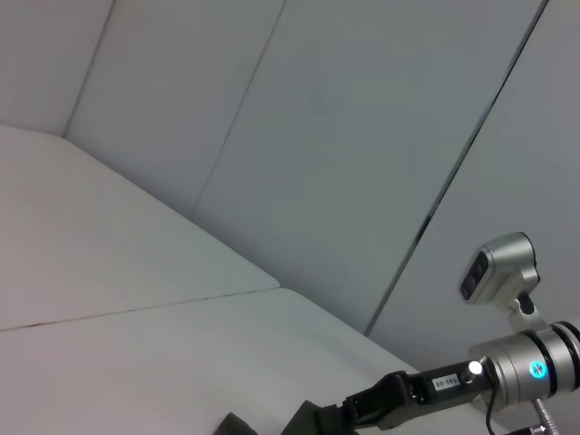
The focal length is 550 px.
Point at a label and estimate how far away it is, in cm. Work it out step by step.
Position in the image: (449, 381)
Edge pixels: (433, 385), (458, 379)
Apparent size = √((458 - 433)² + (385 - 379)²) = 26 px
Actual size ≈ 2.1 cm
Depth = focal length · actual size / apparent size = 550 · 2.1 / 26 = 44.4 cm
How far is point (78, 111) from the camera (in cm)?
114.8
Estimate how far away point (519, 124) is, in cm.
78.3
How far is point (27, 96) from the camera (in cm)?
104.9
